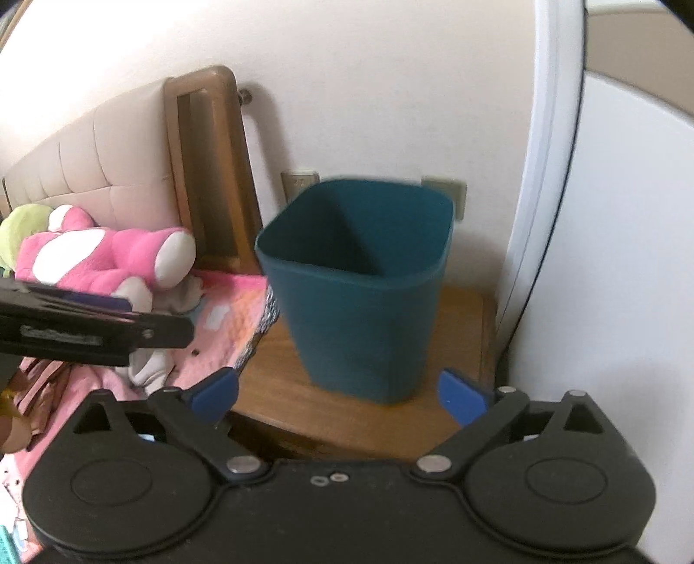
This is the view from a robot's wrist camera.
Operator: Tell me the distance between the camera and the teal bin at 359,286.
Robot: Somewhere near 324 millimeters.
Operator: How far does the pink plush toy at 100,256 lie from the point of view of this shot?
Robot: I'd estimate 577 millimeters.
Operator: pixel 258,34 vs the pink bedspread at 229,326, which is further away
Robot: The more distant is the pink bedspread at 229,326.
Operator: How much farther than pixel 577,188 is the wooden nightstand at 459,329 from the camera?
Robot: By about 291 millimeters.
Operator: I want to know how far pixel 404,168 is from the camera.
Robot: 548 millimeters, roughly.
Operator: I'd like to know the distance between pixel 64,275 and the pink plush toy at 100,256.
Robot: Approximately 104 millimeters.
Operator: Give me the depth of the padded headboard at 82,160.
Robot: Depth: 621 millimeters.
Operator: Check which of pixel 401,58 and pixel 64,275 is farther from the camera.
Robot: Pixel 64,275, by depth.
